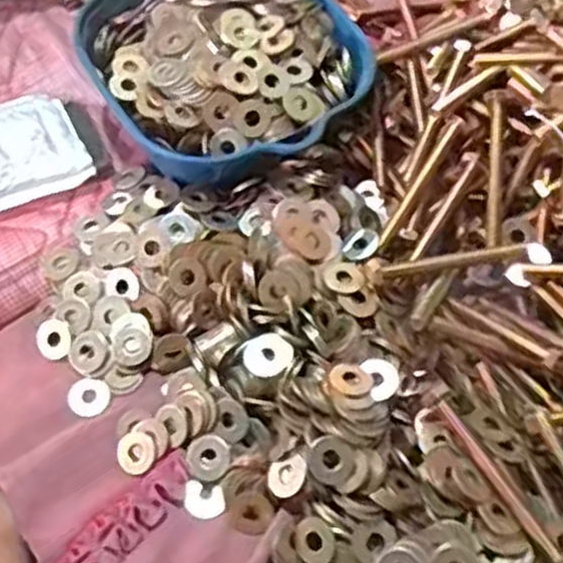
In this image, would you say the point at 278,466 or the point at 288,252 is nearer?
the point at 278,466

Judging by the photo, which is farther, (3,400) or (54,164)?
(54,164)

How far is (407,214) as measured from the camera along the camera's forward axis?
51.9 cm

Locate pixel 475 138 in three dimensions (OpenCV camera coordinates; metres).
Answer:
(0.131, -0.097, 0.546)

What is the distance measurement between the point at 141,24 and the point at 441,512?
1.247 ft

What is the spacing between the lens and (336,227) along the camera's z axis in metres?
0.528

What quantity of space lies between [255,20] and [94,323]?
242 mm

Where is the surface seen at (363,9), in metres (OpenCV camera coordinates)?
(0.069, -0.229, 0.671)

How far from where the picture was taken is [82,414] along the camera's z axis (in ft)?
1.607

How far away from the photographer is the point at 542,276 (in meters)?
0.504

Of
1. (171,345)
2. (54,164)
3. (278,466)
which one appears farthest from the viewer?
(54,164)

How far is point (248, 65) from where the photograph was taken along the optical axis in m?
0.532

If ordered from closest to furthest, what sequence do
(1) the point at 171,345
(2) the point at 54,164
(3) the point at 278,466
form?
(3) the point at 278,466, (1) the point at 171,345, (2) the point at 54,164

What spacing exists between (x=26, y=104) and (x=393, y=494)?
15.06 inches

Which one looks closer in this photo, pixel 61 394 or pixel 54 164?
pixel 61 394

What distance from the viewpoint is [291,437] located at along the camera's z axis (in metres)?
0.452

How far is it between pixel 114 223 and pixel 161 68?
108 mm

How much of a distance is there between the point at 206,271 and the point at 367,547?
0.620ft

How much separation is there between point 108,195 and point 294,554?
0.274 m

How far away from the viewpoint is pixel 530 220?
1.734ft

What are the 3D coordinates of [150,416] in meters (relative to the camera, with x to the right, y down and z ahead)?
(-0.079, 0.081, 0.480)

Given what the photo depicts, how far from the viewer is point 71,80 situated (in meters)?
0.611

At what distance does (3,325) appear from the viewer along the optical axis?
1.666 feet
